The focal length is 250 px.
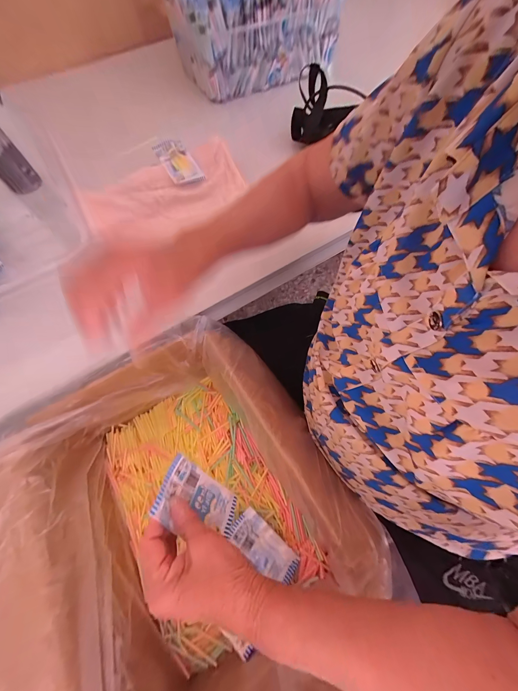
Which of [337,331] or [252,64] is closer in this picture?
[337,331]

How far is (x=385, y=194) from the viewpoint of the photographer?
238 millimetres

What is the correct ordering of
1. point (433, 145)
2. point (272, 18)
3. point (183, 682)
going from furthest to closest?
point (272, 18) → point (183, 682) → point (433, 145)

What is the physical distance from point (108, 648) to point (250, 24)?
1.068m

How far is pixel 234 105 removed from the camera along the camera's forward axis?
2.262 ft

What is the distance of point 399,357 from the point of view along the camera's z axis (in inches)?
8.56

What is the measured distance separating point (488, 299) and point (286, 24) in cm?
82.6

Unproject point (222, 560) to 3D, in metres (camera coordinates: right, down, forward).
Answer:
(-0.032, 0.187, 0.216)

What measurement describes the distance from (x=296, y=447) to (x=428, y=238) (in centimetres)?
26.2

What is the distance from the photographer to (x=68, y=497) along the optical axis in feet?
0.985

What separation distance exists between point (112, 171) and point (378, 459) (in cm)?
129.9

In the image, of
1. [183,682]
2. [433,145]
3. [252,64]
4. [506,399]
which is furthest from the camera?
[252,64]

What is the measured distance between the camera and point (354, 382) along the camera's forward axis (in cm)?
26.3

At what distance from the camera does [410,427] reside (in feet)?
0.692

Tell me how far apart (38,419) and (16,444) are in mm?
34

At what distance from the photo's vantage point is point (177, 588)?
20.1cm

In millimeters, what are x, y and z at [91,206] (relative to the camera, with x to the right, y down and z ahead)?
(-301, -250, 446)

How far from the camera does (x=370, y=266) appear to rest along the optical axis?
9.54 inches

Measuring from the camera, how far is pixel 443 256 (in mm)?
176

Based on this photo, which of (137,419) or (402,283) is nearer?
(402,283)

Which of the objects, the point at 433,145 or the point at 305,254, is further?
the point at 305,254

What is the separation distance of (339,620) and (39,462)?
341mm

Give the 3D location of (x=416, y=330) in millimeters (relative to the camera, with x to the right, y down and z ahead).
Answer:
(134, -13, 211)
